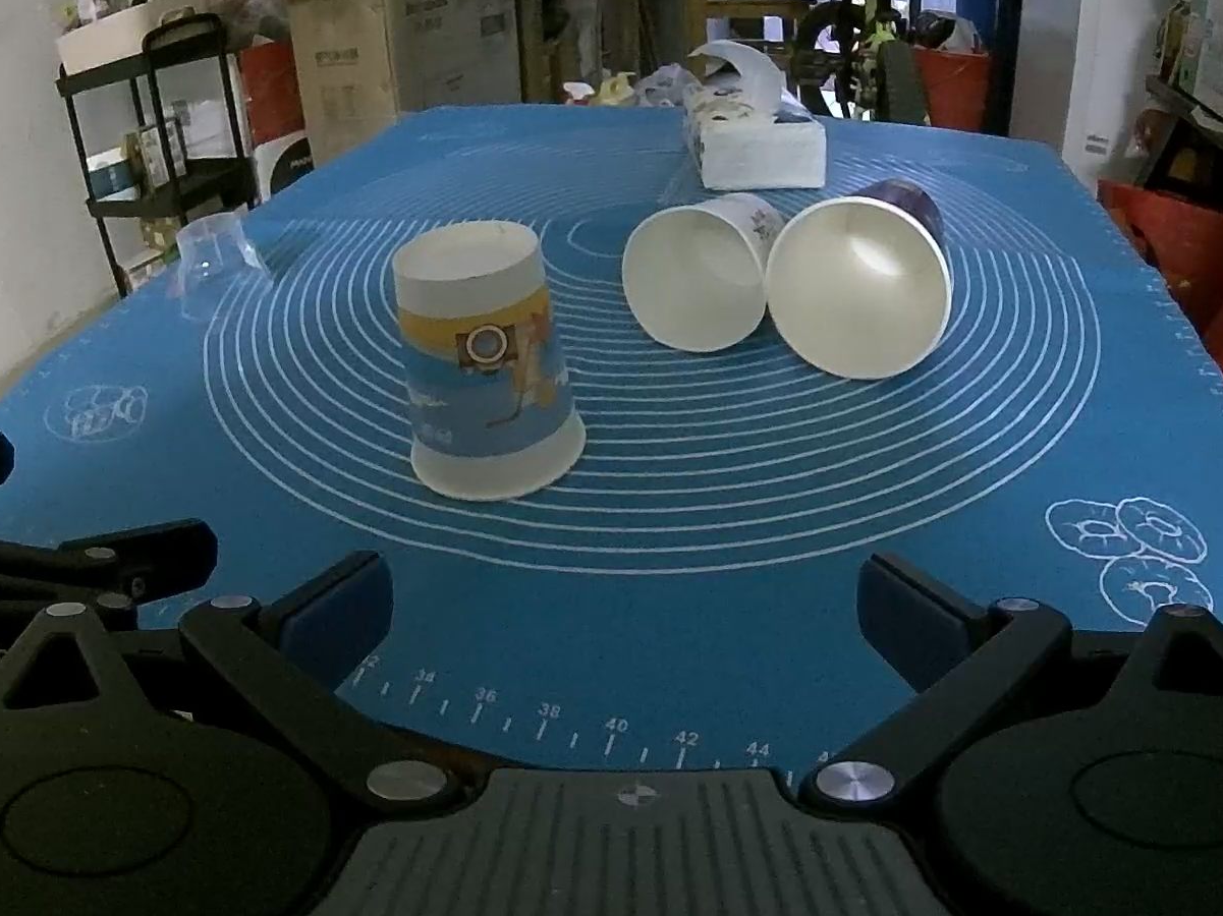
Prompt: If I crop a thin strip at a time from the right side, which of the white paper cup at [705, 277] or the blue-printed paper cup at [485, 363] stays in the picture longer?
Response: the blue-printed paper cup

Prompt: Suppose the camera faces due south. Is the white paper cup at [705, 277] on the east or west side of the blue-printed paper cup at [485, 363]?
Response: west

